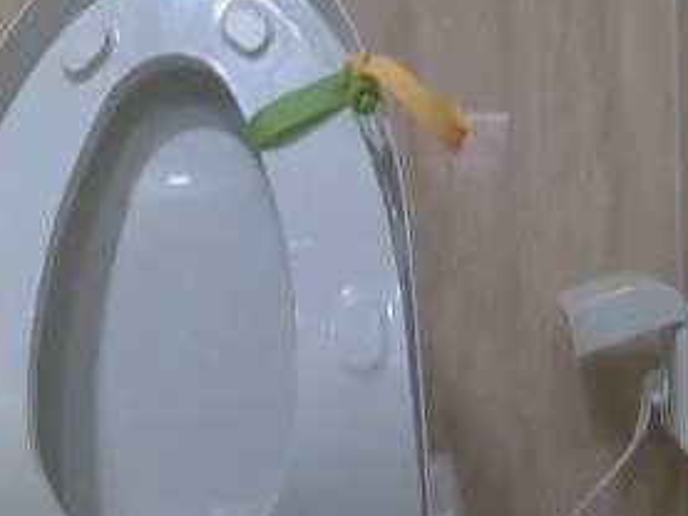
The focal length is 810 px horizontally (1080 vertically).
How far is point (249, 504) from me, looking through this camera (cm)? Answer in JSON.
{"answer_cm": 64}
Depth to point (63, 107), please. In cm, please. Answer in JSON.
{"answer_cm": 65}
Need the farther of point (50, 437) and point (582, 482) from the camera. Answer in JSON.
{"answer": "point (582, 482)"}
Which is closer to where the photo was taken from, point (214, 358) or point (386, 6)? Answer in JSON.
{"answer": "point (214, 358)"}
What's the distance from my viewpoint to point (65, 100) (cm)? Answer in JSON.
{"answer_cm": 65}
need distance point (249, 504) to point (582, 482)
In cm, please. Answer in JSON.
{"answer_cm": 42}
